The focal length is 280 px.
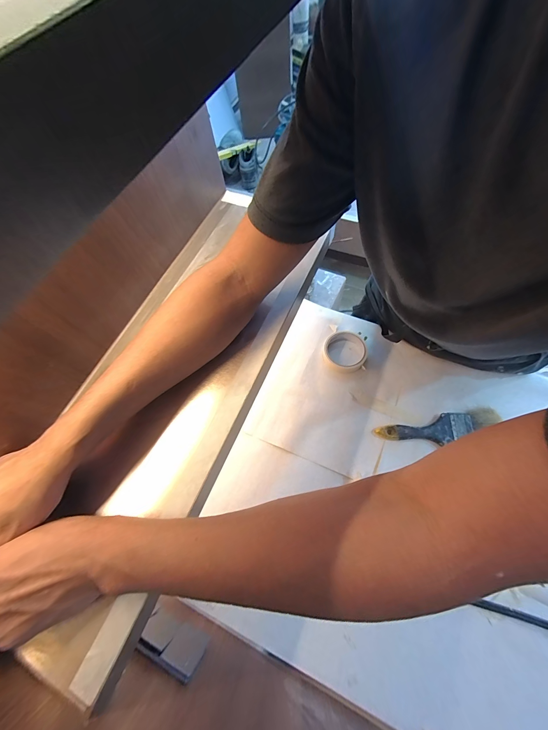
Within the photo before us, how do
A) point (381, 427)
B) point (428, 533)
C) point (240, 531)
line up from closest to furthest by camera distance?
point (428, 533), point (240, 531), point (381, 427)

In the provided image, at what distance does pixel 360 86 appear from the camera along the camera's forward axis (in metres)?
0.188

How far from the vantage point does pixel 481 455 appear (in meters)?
0.159

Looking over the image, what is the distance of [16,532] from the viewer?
0.779 ft

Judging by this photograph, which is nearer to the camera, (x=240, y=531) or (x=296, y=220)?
(x=240, y=531)

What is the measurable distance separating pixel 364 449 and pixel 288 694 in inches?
13.74

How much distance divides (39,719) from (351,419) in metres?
0.499

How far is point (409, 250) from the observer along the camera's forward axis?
0.840 ft

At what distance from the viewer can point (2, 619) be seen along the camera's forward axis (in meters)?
0.212

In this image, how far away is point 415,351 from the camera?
1.921ft

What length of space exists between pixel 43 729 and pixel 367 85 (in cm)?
51.0

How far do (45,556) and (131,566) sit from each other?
3.00 inches

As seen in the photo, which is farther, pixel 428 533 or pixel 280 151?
pixel 280 151

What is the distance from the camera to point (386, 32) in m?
0.167

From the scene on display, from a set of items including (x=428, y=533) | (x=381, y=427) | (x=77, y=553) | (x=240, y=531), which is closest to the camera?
(x=428, y=533)

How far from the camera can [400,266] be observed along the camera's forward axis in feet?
0.903

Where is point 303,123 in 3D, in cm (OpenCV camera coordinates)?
(2.3, -19.2, 22.1)

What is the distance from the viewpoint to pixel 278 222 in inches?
10.55

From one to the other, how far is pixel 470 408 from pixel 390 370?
159 millimetres

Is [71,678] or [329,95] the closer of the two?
[329,95]

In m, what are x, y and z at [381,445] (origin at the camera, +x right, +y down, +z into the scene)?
(0.202, 0.152, 0.524)

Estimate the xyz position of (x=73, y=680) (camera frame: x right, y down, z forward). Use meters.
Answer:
(-0.169, 0.266, 0.234)

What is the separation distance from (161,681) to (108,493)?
201 mm
